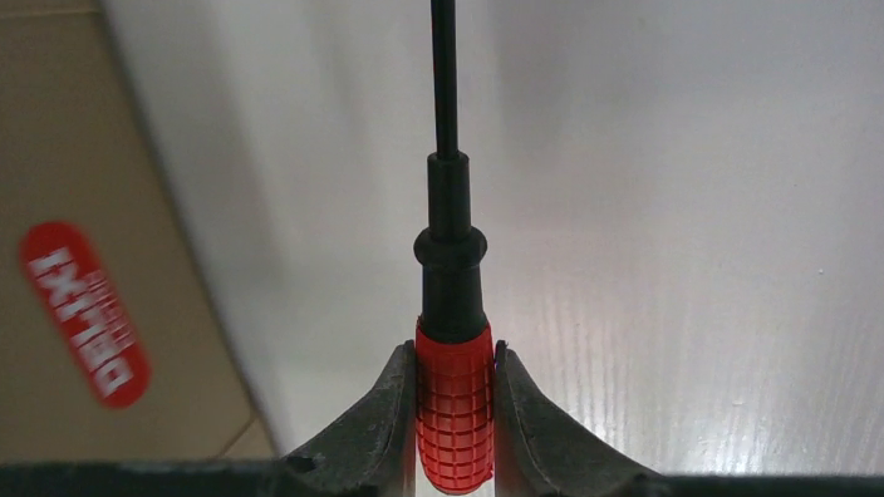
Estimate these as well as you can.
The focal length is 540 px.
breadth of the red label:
2 cm
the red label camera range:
19 cm
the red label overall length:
8 cm
